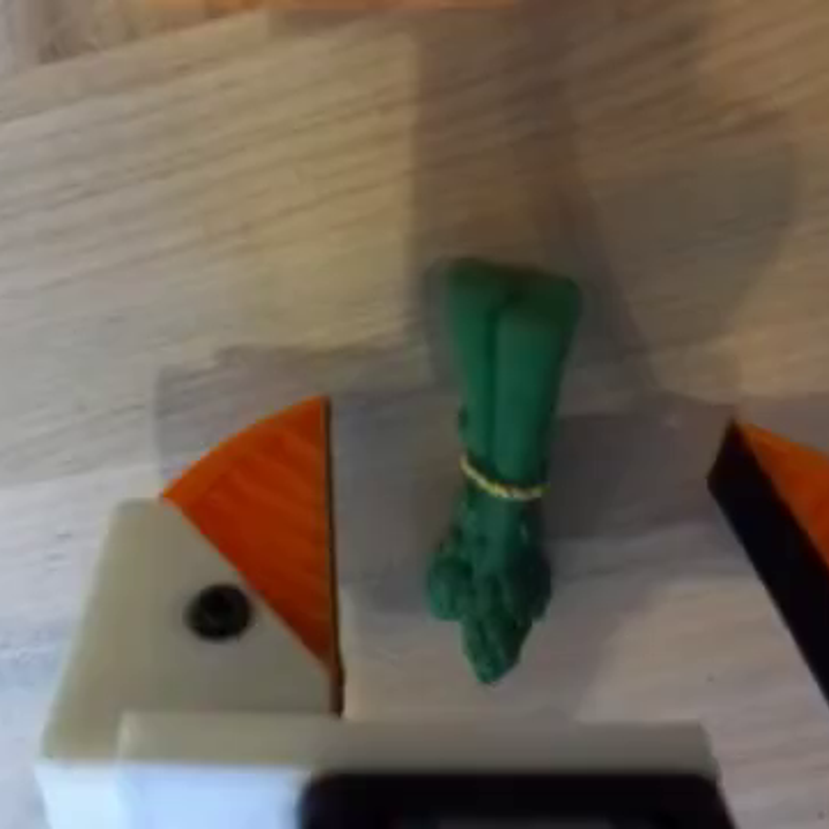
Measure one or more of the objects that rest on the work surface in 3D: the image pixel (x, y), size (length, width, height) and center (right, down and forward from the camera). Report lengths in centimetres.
- bright green object: [512, 330]; [9.5, 2.8, 3.0]; [1.9, 1.3, 20.0] cm

